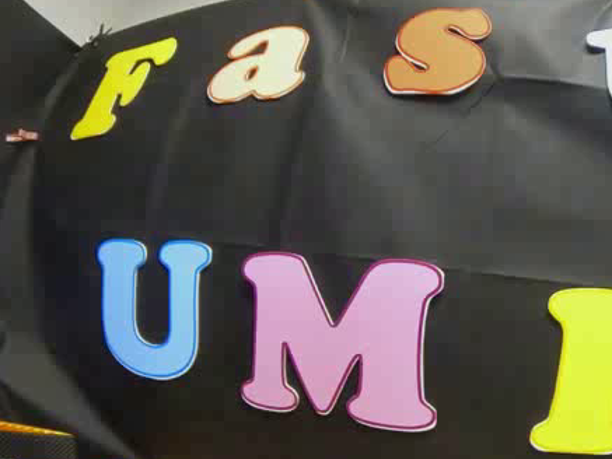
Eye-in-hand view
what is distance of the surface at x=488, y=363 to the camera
Roughly 58.2 cm.
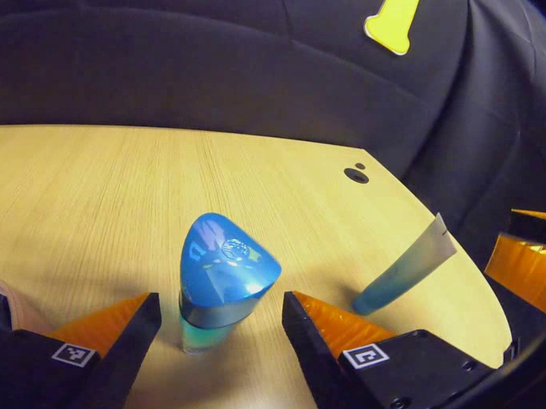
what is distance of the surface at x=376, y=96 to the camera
Roughly 52.2 cm.
